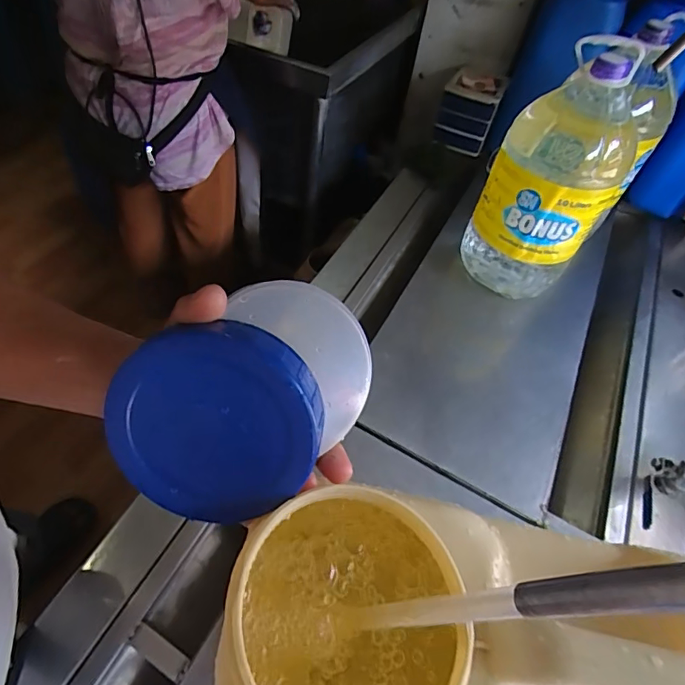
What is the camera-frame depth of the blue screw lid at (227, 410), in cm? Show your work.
Opposite edges: (103, 422), (324, 422)
True size across the line of sight ≈ 12.4 cm
Apparent size = 324 - 103 = 221 px
Focal length ≈ 480 px
Distance from the camera = focal length · true size / apparent size = 480 · 12.4 / 221 = 26.9 cm
